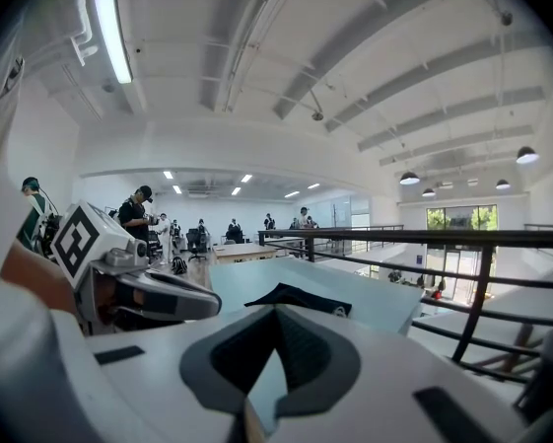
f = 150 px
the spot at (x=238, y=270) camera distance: 103.2 cm
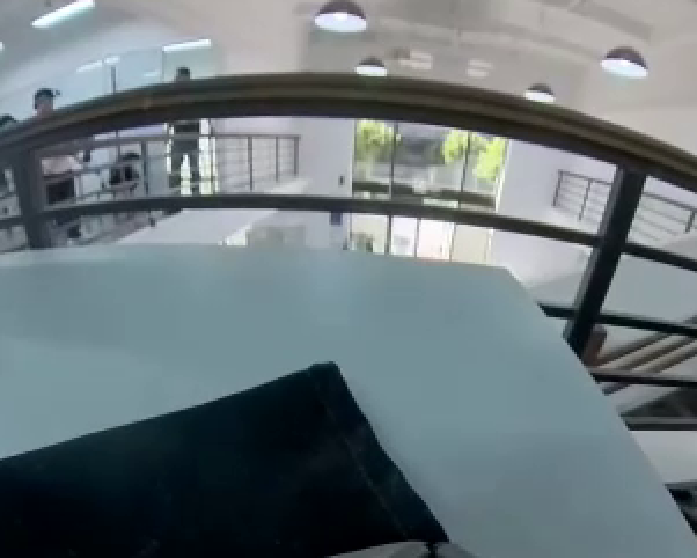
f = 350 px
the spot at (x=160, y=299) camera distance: 36.5 cm
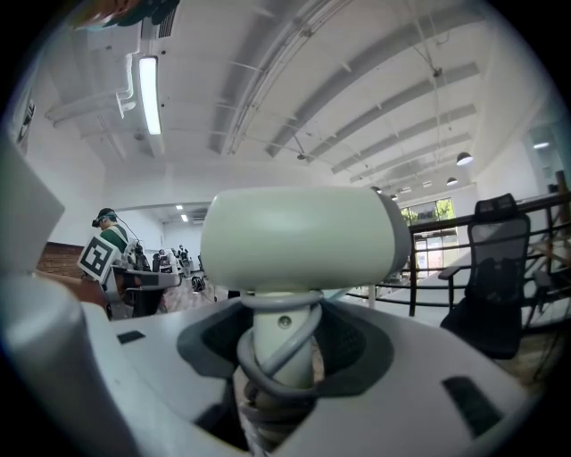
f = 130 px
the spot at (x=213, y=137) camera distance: 246.3 cm
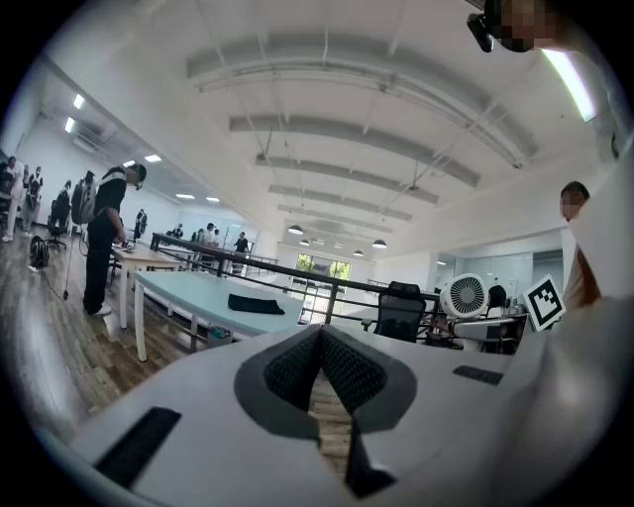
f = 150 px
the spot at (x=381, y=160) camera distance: 316.2 cm
